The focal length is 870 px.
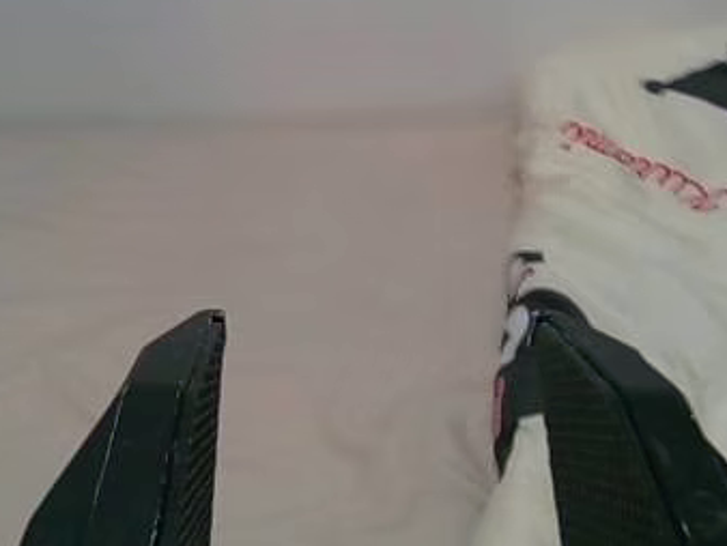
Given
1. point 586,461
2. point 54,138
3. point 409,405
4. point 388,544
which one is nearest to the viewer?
point 586,461

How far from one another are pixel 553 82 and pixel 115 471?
758mm

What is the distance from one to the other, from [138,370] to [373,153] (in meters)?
0.801

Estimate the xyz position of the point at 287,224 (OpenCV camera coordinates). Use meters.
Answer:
(-0.071, -0.045, 0.794)

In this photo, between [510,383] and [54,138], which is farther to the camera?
[54,138]

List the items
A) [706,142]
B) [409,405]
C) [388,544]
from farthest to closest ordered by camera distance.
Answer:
[706,142]
[409,405]
[388,544]

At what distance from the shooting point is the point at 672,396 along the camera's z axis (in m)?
0.087

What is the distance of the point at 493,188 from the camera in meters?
0.807

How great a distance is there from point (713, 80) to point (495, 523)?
1.553 feet

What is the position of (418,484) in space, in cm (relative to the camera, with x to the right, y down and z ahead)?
(3.3, 12.9, 54.5)

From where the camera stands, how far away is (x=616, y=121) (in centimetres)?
73.4

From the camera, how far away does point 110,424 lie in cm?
8.0

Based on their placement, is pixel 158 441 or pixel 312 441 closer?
pixel 158 441

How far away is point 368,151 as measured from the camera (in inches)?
34.68

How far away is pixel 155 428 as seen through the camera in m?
0.080

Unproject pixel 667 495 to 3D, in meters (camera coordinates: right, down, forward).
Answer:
(0.026, 0.019, 0.077)

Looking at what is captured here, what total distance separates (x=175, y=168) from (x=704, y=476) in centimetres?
84.8

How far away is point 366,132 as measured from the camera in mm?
910

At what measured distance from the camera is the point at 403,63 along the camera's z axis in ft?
2.975

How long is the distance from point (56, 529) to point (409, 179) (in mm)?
771

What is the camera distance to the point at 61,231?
81.5 centimetres
